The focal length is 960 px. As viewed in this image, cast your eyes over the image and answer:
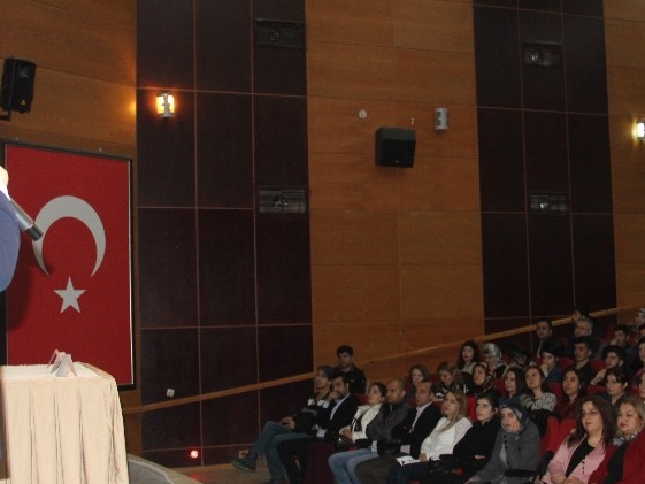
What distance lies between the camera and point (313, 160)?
1065 cm

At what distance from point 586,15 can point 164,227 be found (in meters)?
5.86

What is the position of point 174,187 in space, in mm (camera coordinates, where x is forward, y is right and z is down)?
(10121, -1533, -558)

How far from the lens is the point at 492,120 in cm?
1136

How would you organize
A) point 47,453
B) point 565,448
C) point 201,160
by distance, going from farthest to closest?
point 201,160
point 565,448
point 47,453

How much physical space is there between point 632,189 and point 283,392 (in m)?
5.12

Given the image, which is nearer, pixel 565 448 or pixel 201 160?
pixel 565 448

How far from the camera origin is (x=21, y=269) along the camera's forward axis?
892cm

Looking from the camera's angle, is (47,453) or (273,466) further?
(273,466)

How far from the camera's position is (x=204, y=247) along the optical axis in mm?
10182

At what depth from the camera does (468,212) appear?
11.1m

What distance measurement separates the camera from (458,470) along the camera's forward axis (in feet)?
20.6

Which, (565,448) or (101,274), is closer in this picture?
(565,448)

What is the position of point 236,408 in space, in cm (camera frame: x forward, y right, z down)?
(1010, -90, 175)

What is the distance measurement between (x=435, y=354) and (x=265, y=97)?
11.2 feet

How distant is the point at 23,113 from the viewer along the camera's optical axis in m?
8.79

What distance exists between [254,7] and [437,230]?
3.19 meters

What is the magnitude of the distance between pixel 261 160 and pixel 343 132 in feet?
3.25

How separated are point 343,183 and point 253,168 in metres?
1.02

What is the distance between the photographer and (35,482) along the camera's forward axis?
348cm

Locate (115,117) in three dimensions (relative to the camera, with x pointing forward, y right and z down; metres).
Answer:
(9.78, -2.05, -1.23)

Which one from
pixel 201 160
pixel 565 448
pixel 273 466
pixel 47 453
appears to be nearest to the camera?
pixel 47 453

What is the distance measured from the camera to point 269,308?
10.4 meters
